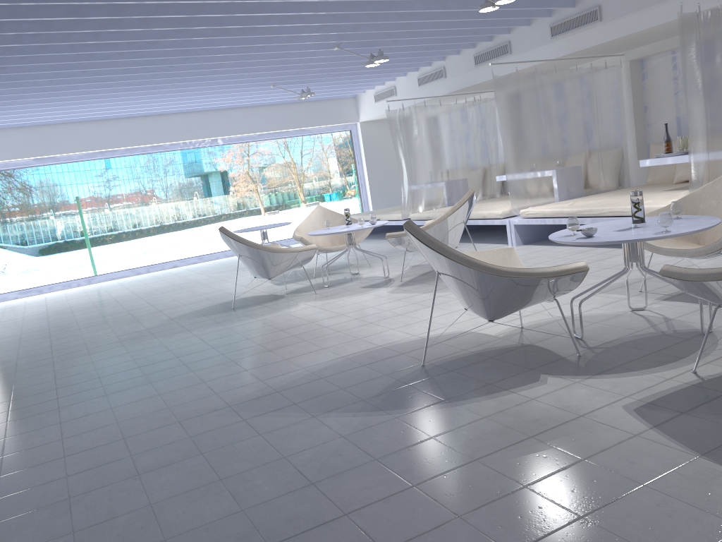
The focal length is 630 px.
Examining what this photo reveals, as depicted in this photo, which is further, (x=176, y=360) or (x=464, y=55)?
(x=464, y=55)

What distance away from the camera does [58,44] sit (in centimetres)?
517

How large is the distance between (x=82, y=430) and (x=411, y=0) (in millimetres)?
4702

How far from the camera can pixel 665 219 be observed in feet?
9.60

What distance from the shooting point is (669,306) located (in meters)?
3.63

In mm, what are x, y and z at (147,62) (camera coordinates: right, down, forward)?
(-2205, -2154, 6463)

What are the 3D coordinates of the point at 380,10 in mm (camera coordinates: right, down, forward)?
(177, -2377, 5706)

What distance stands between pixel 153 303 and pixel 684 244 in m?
5.20

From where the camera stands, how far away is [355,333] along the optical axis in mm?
4131

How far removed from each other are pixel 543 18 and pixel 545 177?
185cm

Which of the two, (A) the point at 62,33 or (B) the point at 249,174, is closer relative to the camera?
(A) the point at 62,33

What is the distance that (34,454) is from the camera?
2.82 metres

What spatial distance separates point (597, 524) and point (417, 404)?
112cm

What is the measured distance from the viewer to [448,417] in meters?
2.53

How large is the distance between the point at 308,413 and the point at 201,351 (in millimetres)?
1704

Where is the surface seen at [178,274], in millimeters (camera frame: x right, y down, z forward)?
(-2699, 57, 9222)

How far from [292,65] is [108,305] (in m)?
3.69

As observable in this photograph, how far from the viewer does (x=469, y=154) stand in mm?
9254

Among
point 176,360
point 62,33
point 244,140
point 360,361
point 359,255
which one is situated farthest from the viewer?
point 244,140

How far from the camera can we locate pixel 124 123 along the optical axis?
9683 millimetres

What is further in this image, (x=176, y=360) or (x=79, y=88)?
(x=79, y=88)

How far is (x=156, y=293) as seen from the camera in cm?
752

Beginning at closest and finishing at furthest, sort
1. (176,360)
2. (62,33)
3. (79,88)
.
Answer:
(176,360)
(62,33)
(79,88)
